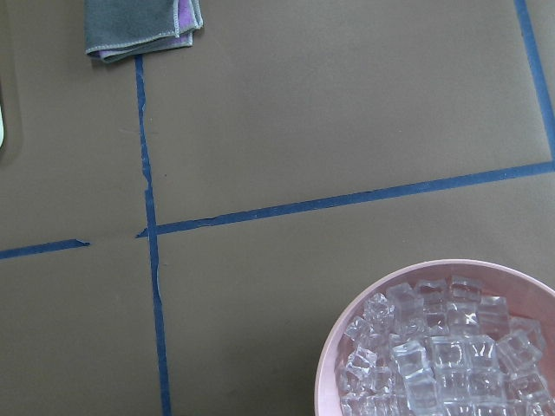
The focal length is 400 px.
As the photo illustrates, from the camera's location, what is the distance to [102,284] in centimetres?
43.5

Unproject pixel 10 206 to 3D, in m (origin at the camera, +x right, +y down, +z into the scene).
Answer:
(-0.313, 0.000, 0.467)

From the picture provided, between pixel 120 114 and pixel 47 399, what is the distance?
321 millimetres

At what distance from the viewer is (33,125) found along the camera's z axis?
0.476m

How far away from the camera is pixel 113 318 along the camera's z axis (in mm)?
428

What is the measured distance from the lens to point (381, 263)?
386mm

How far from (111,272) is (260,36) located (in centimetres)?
30.4

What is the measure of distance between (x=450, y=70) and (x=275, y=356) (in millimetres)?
332

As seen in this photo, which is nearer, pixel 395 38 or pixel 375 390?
pixel 375 390

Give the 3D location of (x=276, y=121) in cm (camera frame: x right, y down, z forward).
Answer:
(-0.3, -9.0, 42.4)

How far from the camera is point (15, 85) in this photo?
1.602 ft

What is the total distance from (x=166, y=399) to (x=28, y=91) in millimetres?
393

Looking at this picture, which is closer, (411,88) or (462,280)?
(462,280)

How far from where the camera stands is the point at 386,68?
1.345ft

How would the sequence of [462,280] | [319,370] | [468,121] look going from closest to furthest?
[319,370] → [462,280] → [468,121]

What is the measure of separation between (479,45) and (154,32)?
343mm

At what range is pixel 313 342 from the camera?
1.272 ft

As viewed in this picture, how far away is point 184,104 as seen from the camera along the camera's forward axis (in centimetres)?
44.6

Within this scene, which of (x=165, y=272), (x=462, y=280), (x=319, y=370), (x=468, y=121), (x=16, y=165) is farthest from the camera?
(x=16, y=165)

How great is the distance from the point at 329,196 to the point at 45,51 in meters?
0.390

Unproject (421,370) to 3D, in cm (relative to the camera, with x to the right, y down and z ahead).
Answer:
(11.3, 12.9, 31.6)

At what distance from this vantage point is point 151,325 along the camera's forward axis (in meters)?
0.419
